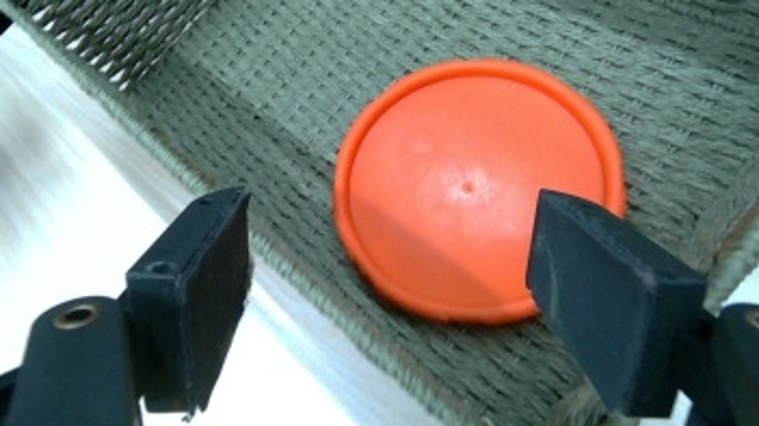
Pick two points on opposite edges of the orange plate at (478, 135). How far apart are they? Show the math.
True size ≈ 14.7 cm
Opposite edges: (379, 291), (561, 85)
Size in pixels = √((561 − 379)² + (291 − 85)²) = 275 px
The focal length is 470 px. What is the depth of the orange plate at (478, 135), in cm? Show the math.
Distance = focal length × true size / size in pixels = 470 × 14.7 / 275 = 25.1 cm
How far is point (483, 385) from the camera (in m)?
0.229
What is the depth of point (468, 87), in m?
0.275
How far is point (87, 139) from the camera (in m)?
0.396
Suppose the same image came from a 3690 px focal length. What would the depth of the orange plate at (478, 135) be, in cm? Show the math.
Distance = focal length × true size / size in pixels = 3690 × 14.7 / 275 = 197.2 cm
